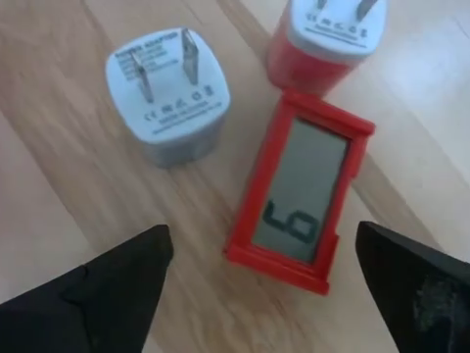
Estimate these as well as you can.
If the grey display at (290, 224) slid steadily rightward across the picture while the white adapter at (168, 87) stayed put, would their side-to-side gap shrink at first?
A: no B: yes
Answer:
A
A person stands opposite the camera, facing it. Is 'reach left from the white adapter at (168, 87)' the right advice for getting the grey display at (290, 224)?
A: yes B: no
Answer:
A
